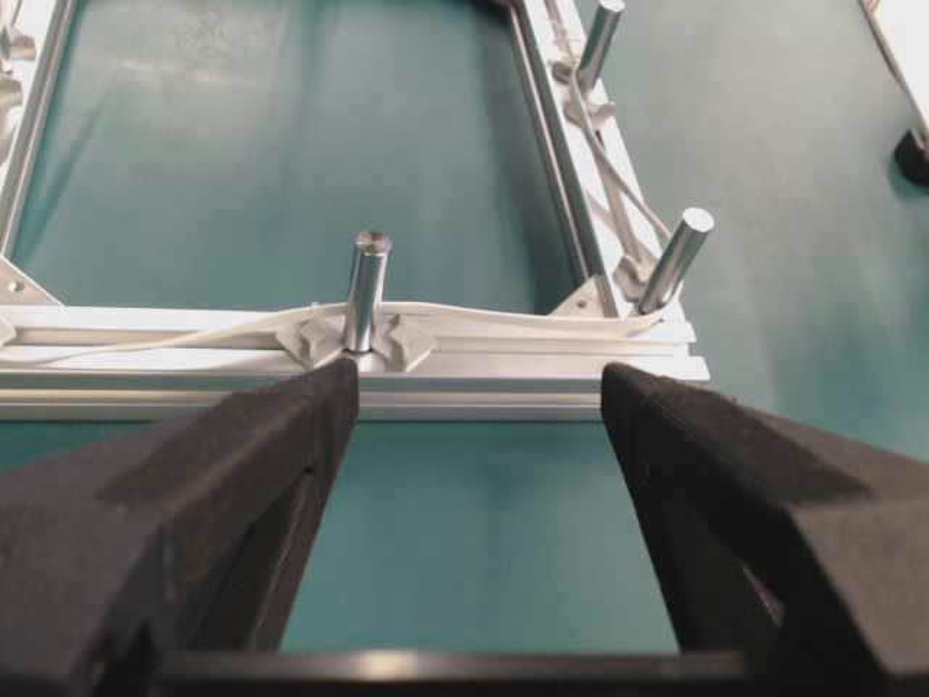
**Question:** What's the camera depth reading for the pins, in meters? Tell me briefly.
**Answer:** The range from the camera to the pins is 0.321 metres.

**Question:** How broad is the pins, in meters? Tell me briefly.
**Answer:** For the pins, the width is 0.012 metres.

